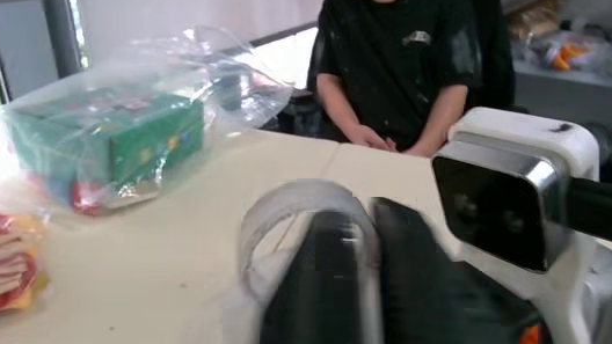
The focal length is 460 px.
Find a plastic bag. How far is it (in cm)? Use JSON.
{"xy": [104, 137], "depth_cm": 44.8}
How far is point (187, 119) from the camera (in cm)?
54.6
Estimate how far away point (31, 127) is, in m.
0.442
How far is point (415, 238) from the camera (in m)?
0.081
